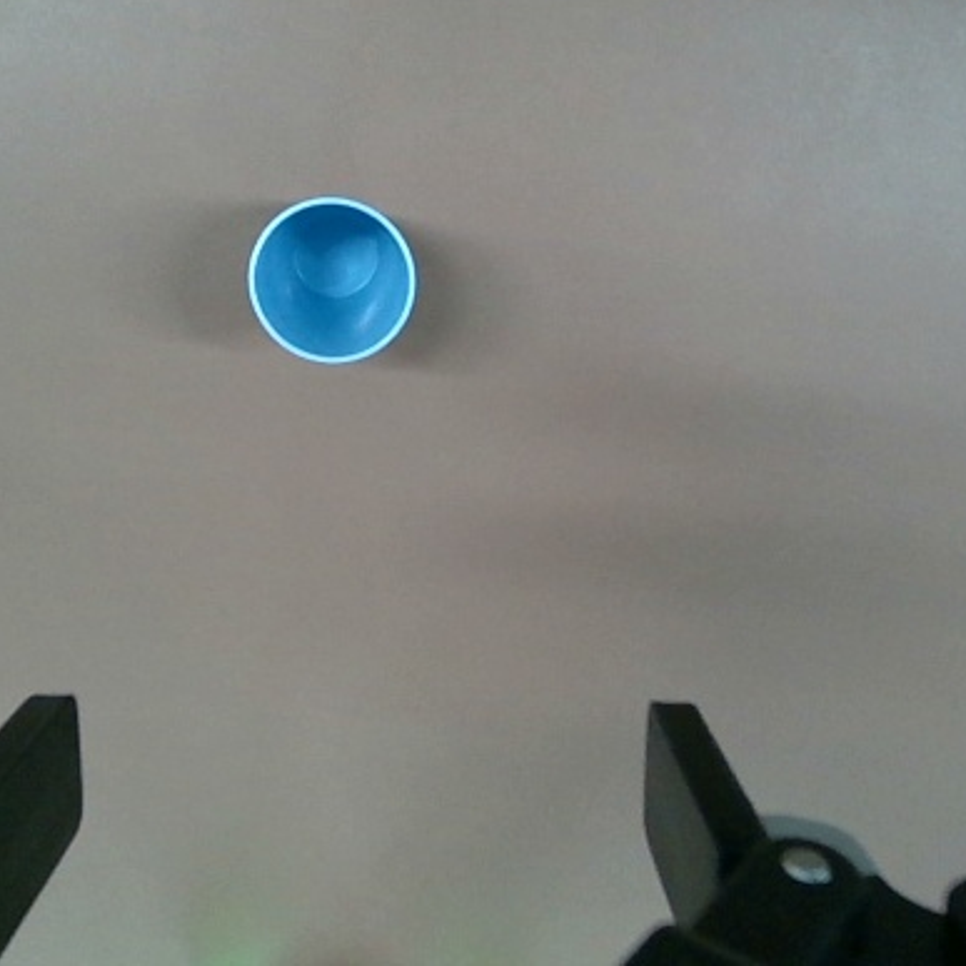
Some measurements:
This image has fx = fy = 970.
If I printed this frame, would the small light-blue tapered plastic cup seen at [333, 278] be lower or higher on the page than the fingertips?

higher

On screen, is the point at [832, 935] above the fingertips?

no

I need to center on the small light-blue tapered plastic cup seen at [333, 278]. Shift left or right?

left

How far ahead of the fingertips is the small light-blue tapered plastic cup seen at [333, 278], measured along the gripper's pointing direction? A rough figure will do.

approximately 0.40 m

